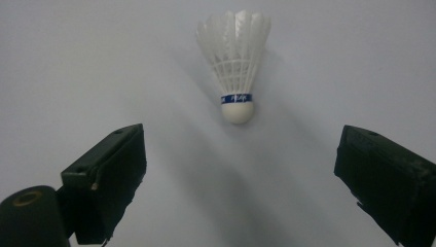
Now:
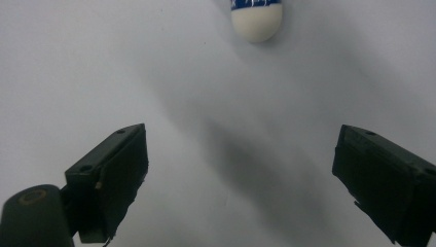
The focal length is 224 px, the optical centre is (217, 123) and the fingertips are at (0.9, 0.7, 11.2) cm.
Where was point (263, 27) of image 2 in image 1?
[242, 115]
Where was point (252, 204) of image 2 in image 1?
out of view
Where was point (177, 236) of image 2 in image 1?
out of view
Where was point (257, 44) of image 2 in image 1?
[238, 125]
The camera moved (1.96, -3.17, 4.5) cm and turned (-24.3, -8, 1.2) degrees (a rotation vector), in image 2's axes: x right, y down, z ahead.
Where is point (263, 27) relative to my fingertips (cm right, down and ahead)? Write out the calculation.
In image 1: (242, 115)
Lens distortion: small
Corrected for the turn = (242, 115) rotated by (24.3, 8, -1.2) degrees = (279, 9)
Parallax in y = 9 - 27 = -18 px
Pixels from centre = 9 - 123 = -114 px
Depth = (focal length * move down - pixels from centre * move ahead) / parallax = (224 * (-3.17) - (-114) * 4.5) / (-18) = (-710.08 - (-513)) / (-18) = -197.08 / (-18) = 10.9 cm
Right of the camera = (x - centre x) * depth / focal length = (263 - 217) * 10.9 / 224 = 2.2 cm
Down from the camera = (y - centre y) * depth / focal length = (27 - 123) * 10.9 / 224 = -4.7 cm
Offset = (right, down, depth) - fingertips = (2.2, -4.7, 10.9) - (0.9, 0.7, 11.2) = (1.3, -5.4, -0.3) cm
Is that point where the fingertips would close? no
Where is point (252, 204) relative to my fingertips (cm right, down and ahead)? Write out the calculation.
In image 1: out of view, so can't triangulate
Estimated depth: about 14.0 cm
Right of the camera = (x - centre x) * depth / focal length = (252 - 217) * 14.0 / 224 = 2.2 cm
Down from the camera = (y - centre y) * depth / focal length = (204 - 123) * 14.0 / 224 = 5.1 cm
Offset = (right, down, depth) - fingertips = (2.2, 5.1, 14.0) - (0.9, 0.7, 11.2) = (1.3, 4.4, 2.8) cm
Is that point where the fingertips would close? no
